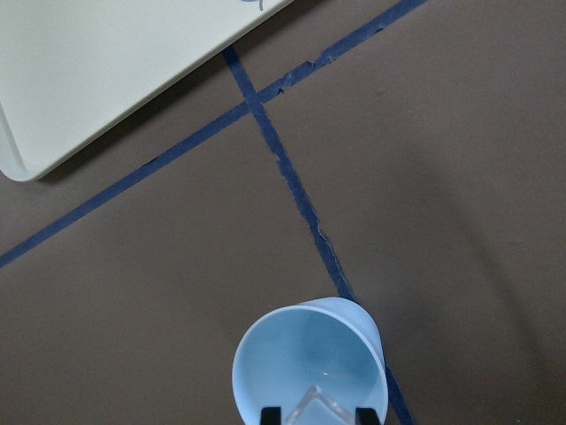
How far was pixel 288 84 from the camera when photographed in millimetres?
289

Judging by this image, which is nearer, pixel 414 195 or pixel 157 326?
pixel 414 195

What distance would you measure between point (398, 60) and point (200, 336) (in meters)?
0.239

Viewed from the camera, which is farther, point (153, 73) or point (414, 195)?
point (153, 73)

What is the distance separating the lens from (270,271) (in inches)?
11.43

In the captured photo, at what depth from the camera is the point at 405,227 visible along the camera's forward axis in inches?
10.36

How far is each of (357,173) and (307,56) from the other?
0.091m

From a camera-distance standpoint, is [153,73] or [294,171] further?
[153,73]

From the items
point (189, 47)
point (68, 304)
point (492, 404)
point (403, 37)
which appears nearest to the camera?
point (492, 404)

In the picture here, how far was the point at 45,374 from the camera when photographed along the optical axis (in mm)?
350

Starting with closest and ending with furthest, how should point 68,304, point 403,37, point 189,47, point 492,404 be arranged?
point 492,404 → point 403,37 → point 189,47 → point 68,304

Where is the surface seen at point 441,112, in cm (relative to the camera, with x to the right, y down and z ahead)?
(9.9, -6.2, 25.8)

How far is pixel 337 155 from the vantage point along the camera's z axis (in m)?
0.278

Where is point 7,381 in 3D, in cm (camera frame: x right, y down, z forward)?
(-24.7, 15.2, 36.3)

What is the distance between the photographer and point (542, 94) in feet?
0.791

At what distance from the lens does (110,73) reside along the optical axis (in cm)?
33.4

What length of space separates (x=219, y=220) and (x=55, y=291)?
0.167 m

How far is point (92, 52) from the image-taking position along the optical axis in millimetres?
341

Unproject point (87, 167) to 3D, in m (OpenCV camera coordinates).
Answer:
(-0.163, -0.036, 0.341)

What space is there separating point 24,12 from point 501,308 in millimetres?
452

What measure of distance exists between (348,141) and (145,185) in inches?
6.39

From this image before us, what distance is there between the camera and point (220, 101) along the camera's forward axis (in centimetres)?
30.5

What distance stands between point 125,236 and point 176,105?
0.112m
